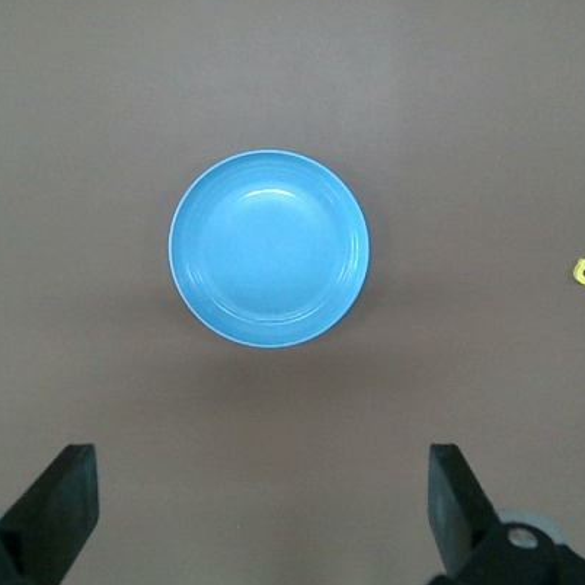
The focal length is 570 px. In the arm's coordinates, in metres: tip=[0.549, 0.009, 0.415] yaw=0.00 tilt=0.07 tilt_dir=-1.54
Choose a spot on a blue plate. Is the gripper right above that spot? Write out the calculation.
Blue plate: pixel (268, 233)
Where the gripper would land: (289, 239)
Gap right in the image ~ -0.021 m
Gap up in the image ~ 0.007 m
Image right, in the arm's axes = (cos(yaw), sin(yaw)) = (cos(0.00), sin(0.00)) = (1.000, 0.000)
Image up, in the arm's axes = (-sin(yaw), cos(yaw)) = (0.000, 1.000)
Move = gap right * image right + gap up * image up = -0.021 * (1.000, 0.000) + 0.007 * (0.000, 1.000) = (-0.021, 0.007) m
Target = tip + move = (0.549, 0.009) + (-0.021, 0.007) = (0.528, 0.016) m
Distance to move = sqrt((-0.021)**2 + 0.007**2) = 0.022 m
Lined up (within 0.02 m)? 0.022 >= 0.02, so no
